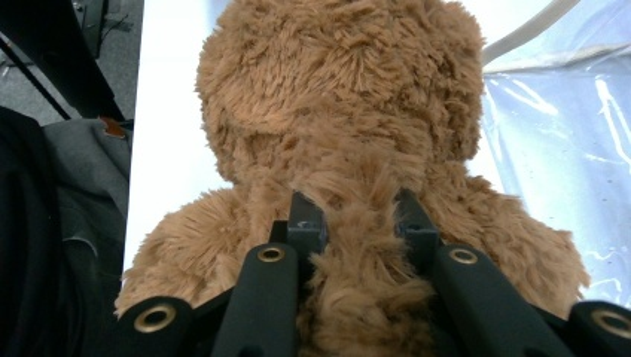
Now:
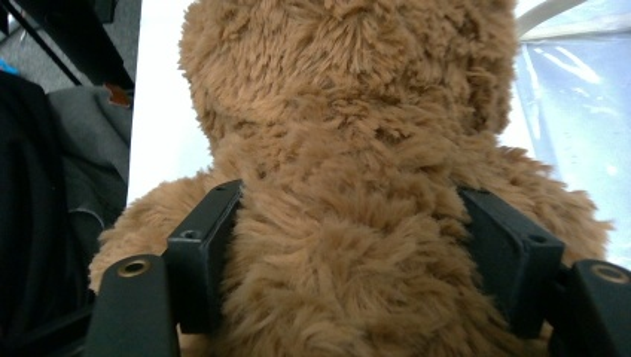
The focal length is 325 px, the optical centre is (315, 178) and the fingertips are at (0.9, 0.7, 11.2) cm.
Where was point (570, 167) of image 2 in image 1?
[529, 181]
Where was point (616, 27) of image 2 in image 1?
[553, 63]
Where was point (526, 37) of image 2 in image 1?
[484, 71]
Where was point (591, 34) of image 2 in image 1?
[536, 69]
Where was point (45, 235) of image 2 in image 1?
[40, 264]
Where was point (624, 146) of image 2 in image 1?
[573, 162]
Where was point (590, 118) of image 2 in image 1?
[542, 138]
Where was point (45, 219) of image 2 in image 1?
[40, 248]
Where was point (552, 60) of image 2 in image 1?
[506, 90]
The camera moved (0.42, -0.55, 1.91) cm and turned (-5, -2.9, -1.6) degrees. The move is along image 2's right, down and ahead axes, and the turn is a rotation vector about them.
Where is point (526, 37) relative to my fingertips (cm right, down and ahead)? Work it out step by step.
Same point in image 1: (484, 71)
Lens distortion: small
With the camera's turn undone = (484, 71) rotated by (5, 2.9, 1.6) degrees = (515, 40)
Shift in x = 515 - 526 = -11 px
Pixels from centre = 515 - 315 = 200 px
Depth = (focal length × move right - pixels from centre × move ahead) / shift = (325 × 0.42 - 200 × 1.91) / (-11) = (136.5 - 382) / (-11) = -245.5 / (-11) = 22.3 cm
Right of the camera ≈ 14.6 cm
Down from the camera ≈ -9.8 cm
From the fingertips = (right, down, depth) - fingertips = (14.6, -9.8, 22.3) - (0.9, 0.7, 11.2) = (13.7, -10.5, 11.1) cm
Between the fingers? no
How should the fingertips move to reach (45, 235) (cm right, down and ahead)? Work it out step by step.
Same point in image 1: (40, 264)
Lens distortion: small
With the camera's turn undone = (40, 264) rotated by (5, 2.9, 1.6) degrees = (70, 225)
Shift in x = 70 - 45 = 25 px
Pixels from centre = 70 - 315 = -245 px
Depth = (focal length × move right - pixels from centre × move ahead) / shift = (325 × 0.42 - (-245) × 1.91) / 25 = (136.5 - (-467.95)) / 25 = 604.45 / 25 = 24.2 cm
Right of the camera ≈ -20.4 cm
Down from the camera ≈ 4.3 cm
From the fingertips = (right, down, depth) - fingertips = (-20.4, 4.3, 24.2) - (0.9, 0.7, 11.2) = (-21.3, 3.6, 13.0) cm
Between the fingers? no
